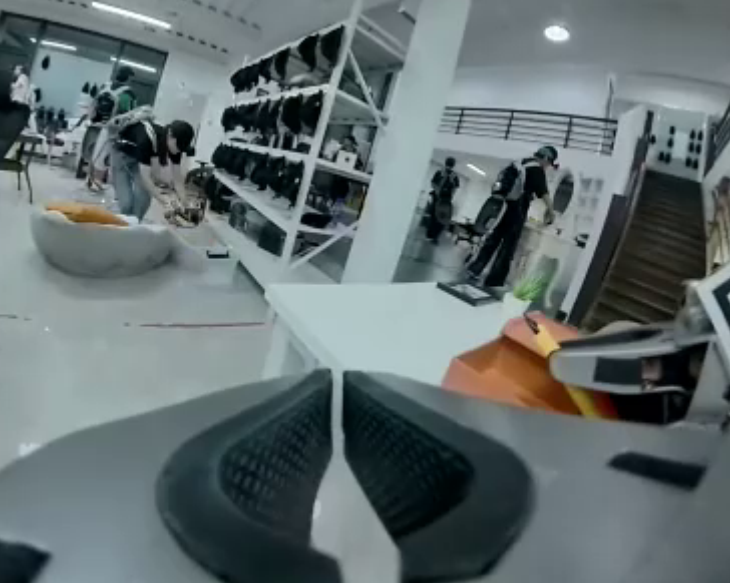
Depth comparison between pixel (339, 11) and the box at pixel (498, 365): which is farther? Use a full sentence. From the camera's viewpoint, the farther of pixel (339, 11) and the box at pixel (498, 365) is pixel (339, 11).
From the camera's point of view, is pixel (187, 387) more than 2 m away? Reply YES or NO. NO
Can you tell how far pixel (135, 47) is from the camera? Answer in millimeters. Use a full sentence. From the lens, pixel (135, 47) is about 3204 mm away.
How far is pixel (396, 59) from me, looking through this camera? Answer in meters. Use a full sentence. The z-distance from the camera to pixel (396, 59) is 1.691 m.
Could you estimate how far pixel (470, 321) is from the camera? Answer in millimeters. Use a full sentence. Pixel (470, 321) is at a depth of 616 mm.
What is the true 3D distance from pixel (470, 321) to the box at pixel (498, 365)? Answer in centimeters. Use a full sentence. A string stretched from pixel (470, 321) to the box at pixel (498, 365) would measure 21.0 cm.
